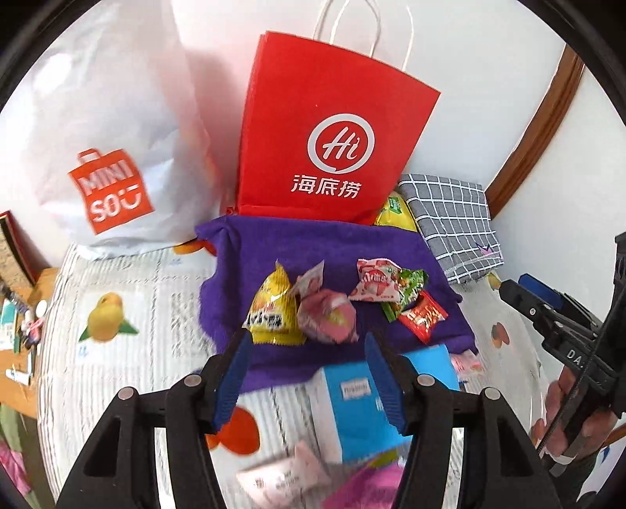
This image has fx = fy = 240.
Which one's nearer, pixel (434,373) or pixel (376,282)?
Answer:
pixel (434,373)
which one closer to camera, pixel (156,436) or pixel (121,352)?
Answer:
pixel (156,436)
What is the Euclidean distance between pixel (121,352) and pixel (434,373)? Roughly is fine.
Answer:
13 in
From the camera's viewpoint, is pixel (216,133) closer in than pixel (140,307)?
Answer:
no
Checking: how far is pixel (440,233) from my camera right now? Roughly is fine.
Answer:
16 in
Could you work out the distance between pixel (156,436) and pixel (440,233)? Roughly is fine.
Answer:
20 in
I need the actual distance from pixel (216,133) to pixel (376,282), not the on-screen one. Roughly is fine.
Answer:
12 in
